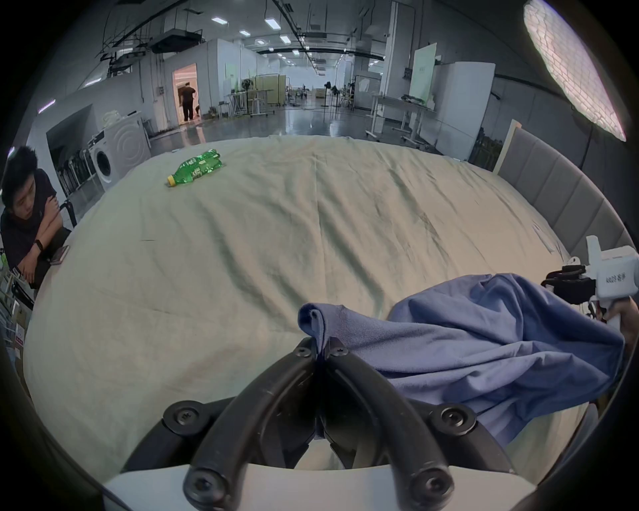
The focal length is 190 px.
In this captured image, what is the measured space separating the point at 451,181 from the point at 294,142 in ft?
1.809

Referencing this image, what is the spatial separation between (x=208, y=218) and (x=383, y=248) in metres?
0.292

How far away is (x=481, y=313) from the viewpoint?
0.170 metres

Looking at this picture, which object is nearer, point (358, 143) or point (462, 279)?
point (462, 279)

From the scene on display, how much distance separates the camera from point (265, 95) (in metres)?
3.911

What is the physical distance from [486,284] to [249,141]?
0.831 meters

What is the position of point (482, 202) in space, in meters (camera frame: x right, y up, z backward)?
(0.491, 0.162, -0.419)

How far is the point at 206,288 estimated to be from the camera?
201 mm

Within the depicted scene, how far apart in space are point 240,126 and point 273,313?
436.5cm

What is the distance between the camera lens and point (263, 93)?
12.549 feet

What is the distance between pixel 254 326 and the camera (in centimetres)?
17.8

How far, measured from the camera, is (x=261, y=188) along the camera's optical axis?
1.173 feet

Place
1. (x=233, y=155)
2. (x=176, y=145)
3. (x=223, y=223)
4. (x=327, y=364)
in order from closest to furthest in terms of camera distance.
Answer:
(x=327, y=364), (x=223, y=223), (x=233, y=155), (x=176, y=145)

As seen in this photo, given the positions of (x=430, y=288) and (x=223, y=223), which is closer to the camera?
(x=430, y=288)

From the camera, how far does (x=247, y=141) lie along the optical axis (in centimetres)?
62.5

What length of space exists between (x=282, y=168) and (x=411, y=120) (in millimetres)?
4685

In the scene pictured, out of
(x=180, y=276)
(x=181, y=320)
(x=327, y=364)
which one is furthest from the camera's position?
(x=180, y=276)

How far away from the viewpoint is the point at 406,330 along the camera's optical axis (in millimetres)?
152

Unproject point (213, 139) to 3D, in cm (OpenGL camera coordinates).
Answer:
(-188.4, 207.0, -261.3)

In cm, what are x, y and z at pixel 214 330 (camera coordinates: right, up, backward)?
(-11.0, -7.7, -17.0)

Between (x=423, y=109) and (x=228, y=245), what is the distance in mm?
3559

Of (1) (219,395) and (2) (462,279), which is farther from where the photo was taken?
(2) (462,279)

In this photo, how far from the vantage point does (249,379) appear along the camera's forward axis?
142mm
